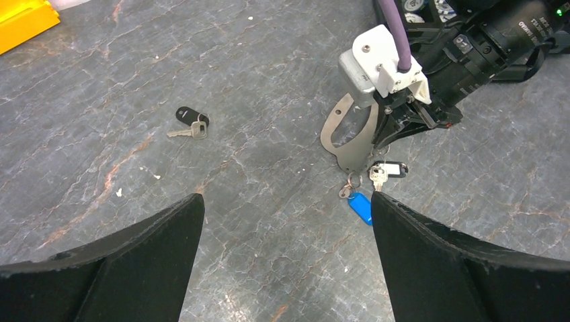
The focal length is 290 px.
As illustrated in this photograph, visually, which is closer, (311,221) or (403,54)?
(403,54)

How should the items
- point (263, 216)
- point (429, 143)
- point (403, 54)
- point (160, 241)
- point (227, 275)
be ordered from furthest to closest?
1. point (429, 143)
2. point (263, 216)
3. point (227, 275)
4. point (403, 54)
5. point (160, 241)

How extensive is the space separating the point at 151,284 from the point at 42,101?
1.417ft

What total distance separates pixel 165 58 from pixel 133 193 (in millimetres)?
205

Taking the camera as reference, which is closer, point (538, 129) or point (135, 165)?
point (135, 165)

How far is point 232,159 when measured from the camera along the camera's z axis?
37.8 centimetres

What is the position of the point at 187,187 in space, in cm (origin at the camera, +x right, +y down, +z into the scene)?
(-12.7, 3.2, 36.2)

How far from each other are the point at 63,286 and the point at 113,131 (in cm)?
38.0

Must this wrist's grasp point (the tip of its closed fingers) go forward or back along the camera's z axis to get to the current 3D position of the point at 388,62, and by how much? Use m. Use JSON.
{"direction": "forward", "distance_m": 0.046}

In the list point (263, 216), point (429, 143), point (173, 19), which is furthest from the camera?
point (173, 19)

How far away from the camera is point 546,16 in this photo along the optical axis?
0.212 m

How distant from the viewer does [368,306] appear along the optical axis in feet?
1.077

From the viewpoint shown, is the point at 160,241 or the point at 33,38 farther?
the point at 33,38

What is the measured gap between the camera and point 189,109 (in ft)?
1.300

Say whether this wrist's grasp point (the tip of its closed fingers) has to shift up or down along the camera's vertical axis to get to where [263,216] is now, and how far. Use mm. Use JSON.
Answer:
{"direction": "down", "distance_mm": 48}

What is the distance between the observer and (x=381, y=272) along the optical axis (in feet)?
1.123

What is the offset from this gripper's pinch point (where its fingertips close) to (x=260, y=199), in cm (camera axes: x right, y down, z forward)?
(-3.4, 2.8, 21.3)

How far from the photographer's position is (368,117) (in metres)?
0.414

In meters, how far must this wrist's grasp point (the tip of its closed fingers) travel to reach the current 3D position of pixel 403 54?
0.117

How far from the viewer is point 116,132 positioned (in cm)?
38.0

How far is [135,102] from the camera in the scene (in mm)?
397

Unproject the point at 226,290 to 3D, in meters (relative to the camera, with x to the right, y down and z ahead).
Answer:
(-0.071, 0.144, 0.324)

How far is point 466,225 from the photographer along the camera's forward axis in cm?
36.9

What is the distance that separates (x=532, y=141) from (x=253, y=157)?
0.404m

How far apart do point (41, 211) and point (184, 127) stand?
0.192 metres

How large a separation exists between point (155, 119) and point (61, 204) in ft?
0.493

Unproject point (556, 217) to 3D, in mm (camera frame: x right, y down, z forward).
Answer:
(353, 73, 382)
